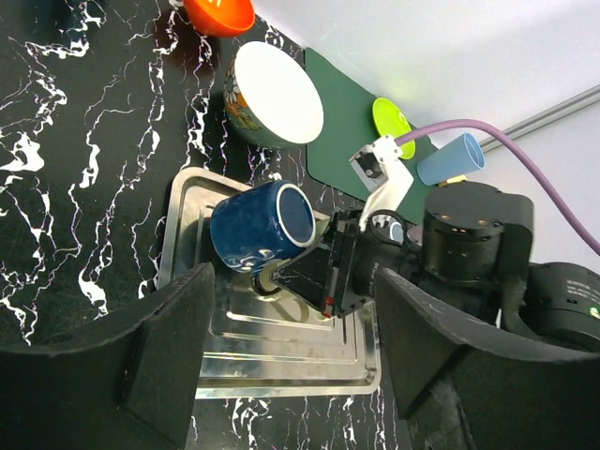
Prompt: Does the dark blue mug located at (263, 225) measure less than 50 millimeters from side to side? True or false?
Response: False

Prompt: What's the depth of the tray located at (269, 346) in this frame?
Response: It's roughly 443 millimeters from the lens.

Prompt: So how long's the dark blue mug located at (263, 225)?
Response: Roughly 112 millimeters.

